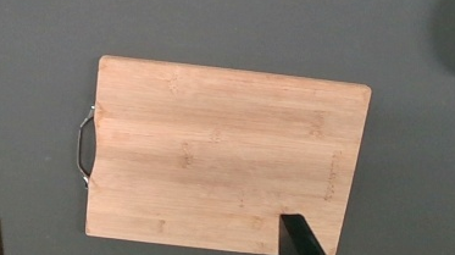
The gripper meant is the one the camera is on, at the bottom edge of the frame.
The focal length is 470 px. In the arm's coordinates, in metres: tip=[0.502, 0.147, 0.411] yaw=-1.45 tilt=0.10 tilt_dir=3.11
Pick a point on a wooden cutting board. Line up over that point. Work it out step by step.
Wooden cutting board: pixel (222, 159)
Where the gripper would land: (168, 54)
Gap right in the picture ~ 0.064 m
Gap up in the picture ~ -0.132 m
Picture right, in the arm's axes = (cos(yaw), sin(yaw)) = (cos(-1.45), sin(-1.45)) = (0.121, -0.993)
Picture up, in the arm's axes = (-sin(yaw), cos(yaw)) = (0.993, 0.121)
Move = gap right * picture right + gap up * picture up = 0.064 * (0.121, -0.993) + (-0.132) * (0.993, 0.121) = (-0.123, -0.080) m
Goal = tip + move = (0.502, 0.147) + (-0.123, -0.080) = (0.379, 0.067) m
Distance to move = sqrt((-0.123)**2 + (-0.080)**2) = 0.147 m
Lined up already (within 0.02 m)? 0.147 >= 0.02, so no
